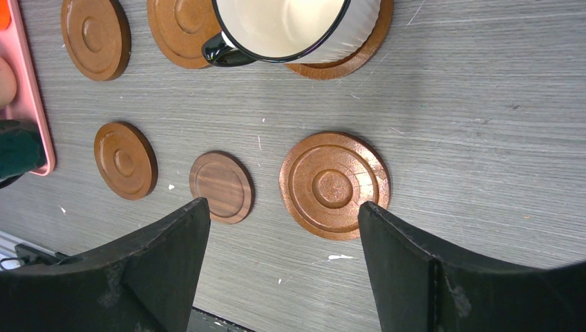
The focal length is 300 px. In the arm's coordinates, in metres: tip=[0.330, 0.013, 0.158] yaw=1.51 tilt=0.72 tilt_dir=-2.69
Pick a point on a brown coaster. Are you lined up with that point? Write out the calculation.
Brown coaster: at (334, 176)
Where the gripper would land if lowered straight down: (346, 152)
Error right in the image ≈ -0.011 m
Error up in the image ≈ -0.024 m
Image right, in the arm's axes = (cos(yaw), sin(yaw)) = (cos(1.51), sin(1.51)) = (0.061, 0.998)
Image up, in the arm's axes = (-sin(yaw), cos(yaw)) = (-0.998, 0.061)
Move = error right × image right + error up × image up = -0.011 × (0.061, 0.998) + (-0.024) × (-0.998, 0.061) = (0.023, -0.012) m
Goal = tip + move = (0.330, 0.013) + (0.023, -0.012) = (0.353, 0.001) m
Length of the move = √(0.023² + (-0.012)²) = 0.026 m
Lined up (within 0.02 m)? 0.026 ≥ 0.02, so no
